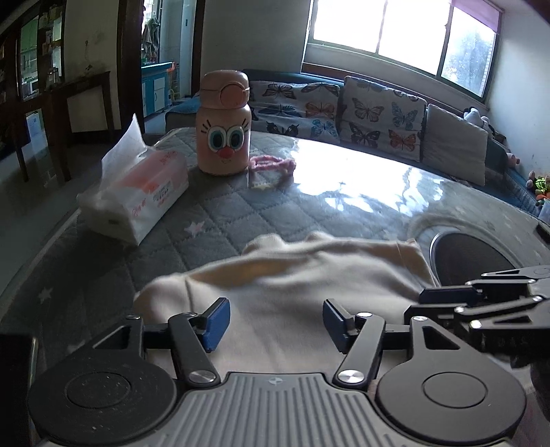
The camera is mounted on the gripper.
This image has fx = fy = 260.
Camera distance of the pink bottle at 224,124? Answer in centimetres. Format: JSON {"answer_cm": 31.5}
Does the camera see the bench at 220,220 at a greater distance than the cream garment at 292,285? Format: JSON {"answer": true}
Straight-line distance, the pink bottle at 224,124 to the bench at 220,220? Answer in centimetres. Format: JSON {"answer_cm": 13.6}
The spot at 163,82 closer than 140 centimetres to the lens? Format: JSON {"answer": false}
